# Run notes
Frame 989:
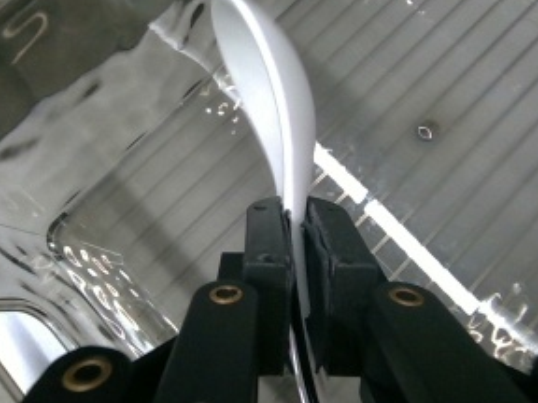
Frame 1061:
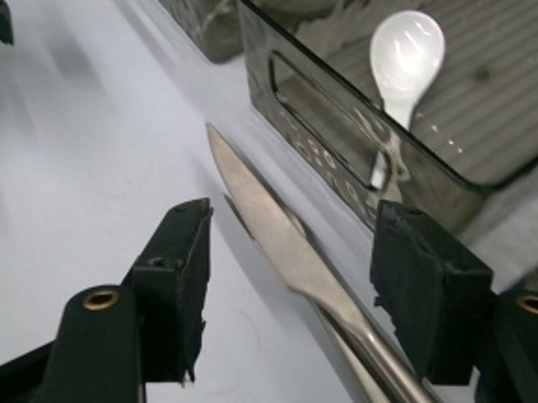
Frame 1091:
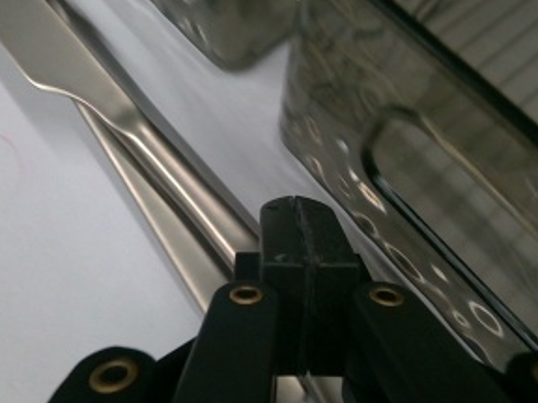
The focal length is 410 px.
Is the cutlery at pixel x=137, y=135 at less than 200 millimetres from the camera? yes
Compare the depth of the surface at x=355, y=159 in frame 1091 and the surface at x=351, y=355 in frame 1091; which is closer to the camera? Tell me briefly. The surface at x=351, y=355 in frame 1091 is closer to the camera.
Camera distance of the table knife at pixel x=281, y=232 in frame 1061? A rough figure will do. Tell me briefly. 194 millimetres from the camera.
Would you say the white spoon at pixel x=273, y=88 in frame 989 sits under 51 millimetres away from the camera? no
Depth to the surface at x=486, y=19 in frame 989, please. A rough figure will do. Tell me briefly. That's 159 millimetres.
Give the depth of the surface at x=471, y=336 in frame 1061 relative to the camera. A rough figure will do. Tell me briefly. Maybe 74 millimetres.
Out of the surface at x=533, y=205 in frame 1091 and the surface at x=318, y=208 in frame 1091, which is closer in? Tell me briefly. Should be the surface at x=533, y=205 in frame 1091.
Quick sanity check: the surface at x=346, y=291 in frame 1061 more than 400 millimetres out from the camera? no
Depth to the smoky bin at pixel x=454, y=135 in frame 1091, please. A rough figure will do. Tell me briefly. The camera is 72 millimetres from the smoky bin at pixel x=454, y=135 in frame 1091.
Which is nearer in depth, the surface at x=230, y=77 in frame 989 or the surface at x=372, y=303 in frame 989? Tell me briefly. The surface at x=372, y=303 in frame 989.
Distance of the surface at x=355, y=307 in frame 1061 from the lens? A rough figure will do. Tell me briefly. 184 millimetres from the camera.
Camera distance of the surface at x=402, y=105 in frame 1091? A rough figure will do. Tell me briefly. It's roughly 78 millimetres from the lens.
